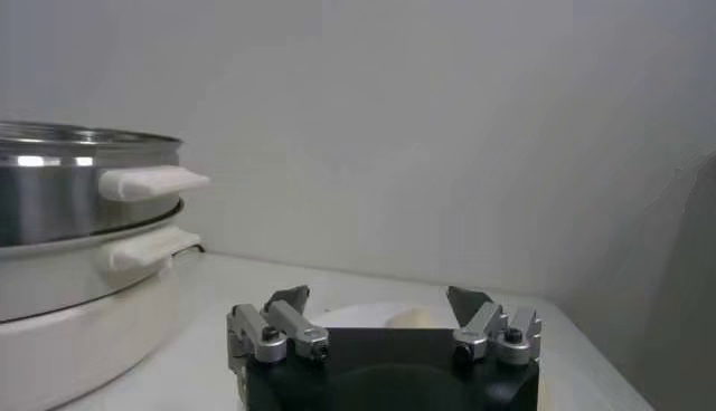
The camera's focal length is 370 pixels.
Going straight from the steamer at pixel x=77, y=200 to the point at x=50, y=299 covers 7.8 centimeters.
Relative to the camera, the steamer at pixel x=77, y=200 sits at a depth of 27.4 centimeters.
The distance from the camera to the point at x=563, y=206 is 58.7 centimeters.
The Euclidean distance from the point at x=215, y=394 to the point at x=443, y=35 measures 55.9 centimeters.
The point at x=33, y=338 is at a depth of 27.0 centimeters.
Relative to the camera, the point at x=215, y=394 sits at a depth of 33.6 centimeters.
Measured from the camera, the point at x=50, y=299 is 27.6 centimeters away.
Relative to the camera, the point at x=443, y=35 sits at a depth of 56.8 centimeters.
